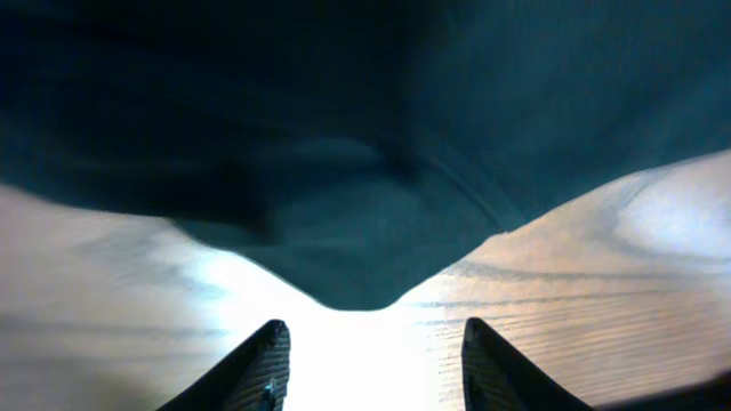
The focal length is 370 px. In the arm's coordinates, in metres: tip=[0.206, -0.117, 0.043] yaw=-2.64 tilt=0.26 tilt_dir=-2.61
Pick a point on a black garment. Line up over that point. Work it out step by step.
Black garment: at (371, 130)
Where the gripper would land: (328, 229)
Gap right in the picture ~ 0.017 m
Gap up in the picture ~ 0.039 m
Picture right, in the arm's axes = (cos(yaw), sin(yaw)) = (cos(-2.64), sin(-2.64)) = (-0.877, -0.481)
Picture up, in the arm's axes = (-sin(yaw), cos(yaw)) = (0.481, -0.877)
Move = gap right * picture right + gap up * picture up = 0.017 * (-0.877, -0.481) + 0.039 * (0.481, -0.877) = (0.004, -0.042) m
Goal = tip + move = (0.206, -0.117) + (0.004, -0.042) = (0.210, -0.159) m
Length of the move = sqrt(0.004**2 + (-0.042)**2) = 0.042 m
Lined up to begin with (within 0.02 m)? 0.042 >= 0.02, so no
